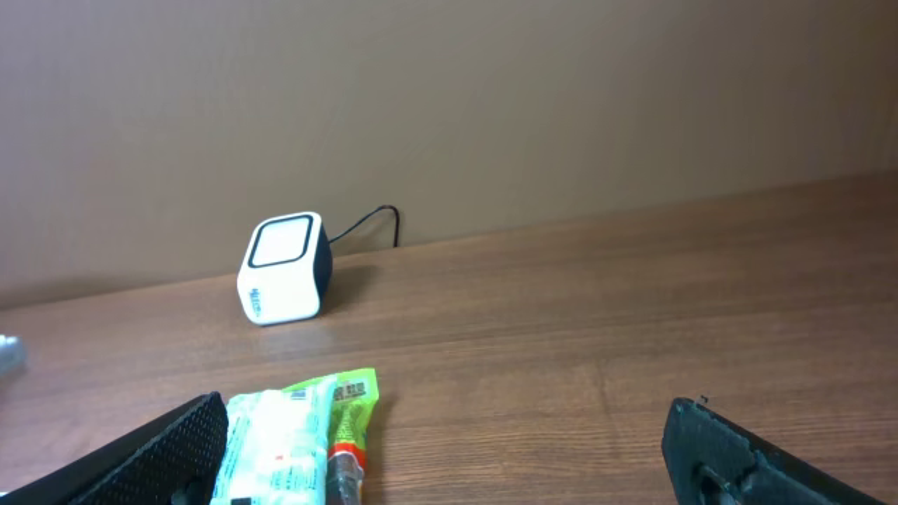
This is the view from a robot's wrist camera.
jaw tips to the packet at pixel [357, 393] forward along the gripper's pointing direction: 7.8in.
the packet at pixel [357, 393] side relative to gripper (left/right): Left.
